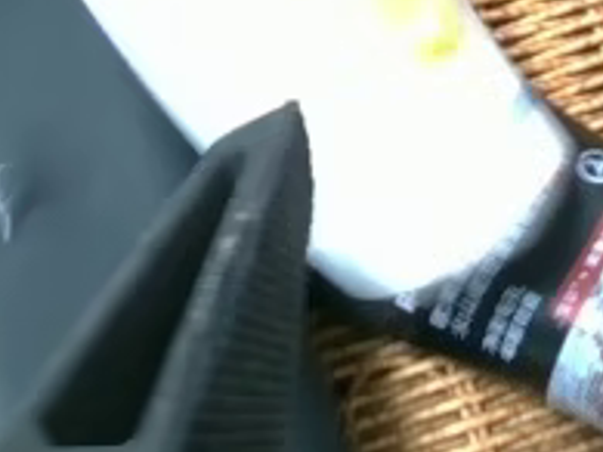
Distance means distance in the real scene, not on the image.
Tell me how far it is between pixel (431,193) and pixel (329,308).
4.5 cm
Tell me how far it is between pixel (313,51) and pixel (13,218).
6.4 cm
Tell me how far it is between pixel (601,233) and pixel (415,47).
5.3 cm
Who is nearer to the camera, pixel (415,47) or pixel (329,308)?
Pixel (415,47)
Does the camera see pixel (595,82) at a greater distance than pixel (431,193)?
Yes
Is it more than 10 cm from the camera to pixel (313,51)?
Yes
